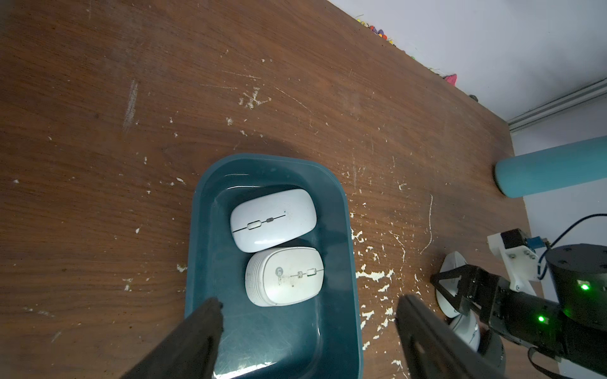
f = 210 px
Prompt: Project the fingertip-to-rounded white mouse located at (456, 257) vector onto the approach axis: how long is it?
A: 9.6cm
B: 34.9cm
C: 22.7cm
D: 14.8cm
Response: C: 22.7cm

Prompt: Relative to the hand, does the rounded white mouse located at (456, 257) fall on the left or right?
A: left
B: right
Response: B: right

